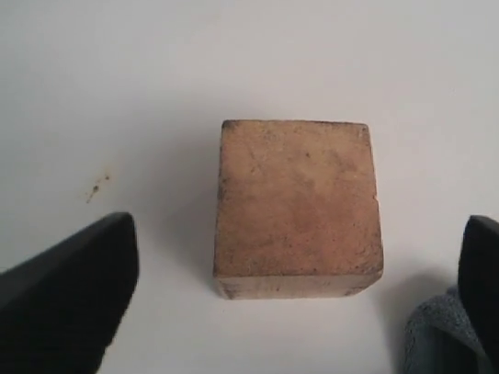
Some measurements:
Only counting the approach direction, the wooden cube seen at (296, 203) is forward of the fingertip plane by 9.4 centimeters.
Only counting the approach direction, the nearby towel seen at (427, 342) is forward of the fingertip plane by 9.6 centimeters.
The nearby towel seen at (427, 342) is positioned to the gripper's right.
Aligning the fingers with the nearby towel seen at (427, 342), as seen in the wrist camera, takes a vertical move of 11.6 centimeters down.
